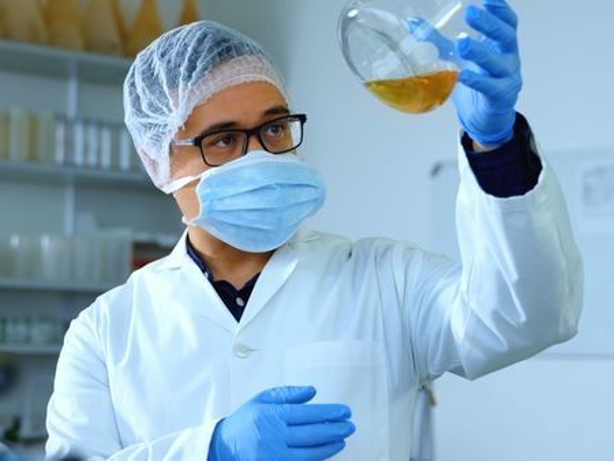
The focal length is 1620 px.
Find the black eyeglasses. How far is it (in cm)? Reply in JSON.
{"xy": [240, 139], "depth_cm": 170.9}
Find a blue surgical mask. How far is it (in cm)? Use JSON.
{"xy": [255, 199], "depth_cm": 169.1}
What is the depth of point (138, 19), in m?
3.761
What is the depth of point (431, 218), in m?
3.370
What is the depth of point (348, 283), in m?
1.690
